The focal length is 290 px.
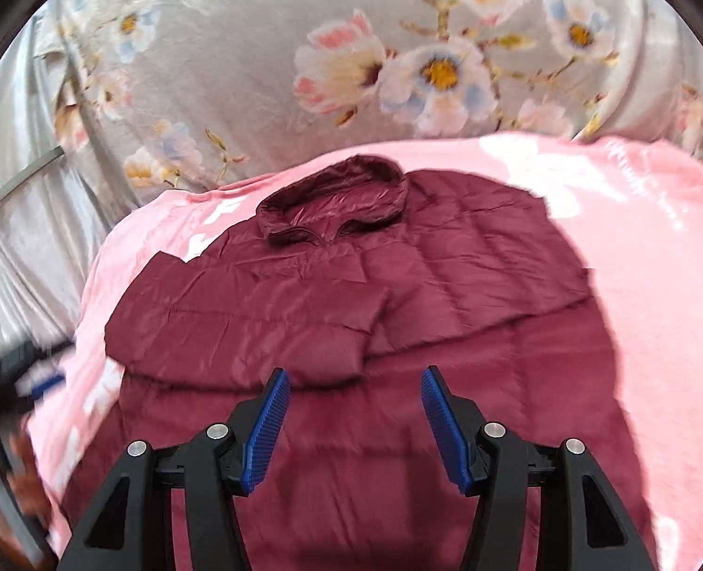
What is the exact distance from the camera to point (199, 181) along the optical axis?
2.077ft

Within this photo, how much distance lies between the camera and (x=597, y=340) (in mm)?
144

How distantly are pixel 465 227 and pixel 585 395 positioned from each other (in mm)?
186

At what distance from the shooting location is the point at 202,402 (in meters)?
0.209

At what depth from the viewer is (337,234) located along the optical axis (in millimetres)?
353

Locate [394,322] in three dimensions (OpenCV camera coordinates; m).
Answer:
(0.032, 0.028, 0.215)

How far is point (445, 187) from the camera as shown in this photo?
0.332 meters

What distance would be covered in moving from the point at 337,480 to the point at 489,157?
50.0 centimetres

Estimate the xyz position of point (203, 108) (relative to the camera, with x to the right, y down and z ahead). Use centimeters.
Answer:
(-30.5, -37.1, 46.0)

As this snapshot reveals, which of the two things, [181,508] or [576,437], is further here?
[181,508]

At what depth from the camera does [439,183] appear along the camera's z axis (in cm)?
33.9

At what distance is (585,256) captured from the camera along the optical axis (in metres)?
0.222

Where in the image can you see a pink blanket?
[634, 278]

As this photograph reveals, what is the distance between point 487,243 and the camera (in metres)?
0.235

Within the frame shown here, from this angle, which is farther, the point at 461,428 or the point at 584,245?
the point at 584,245

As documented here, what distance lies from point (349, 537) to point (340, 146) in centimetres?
60.4

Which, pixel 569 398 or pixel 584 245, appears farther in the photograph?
pixel 584 245

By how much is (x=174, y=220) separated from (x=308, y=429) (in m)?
0.619

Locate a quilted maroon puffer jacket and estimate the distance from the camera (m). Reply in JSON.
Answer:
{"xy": [471, 278], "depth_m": 0.215}
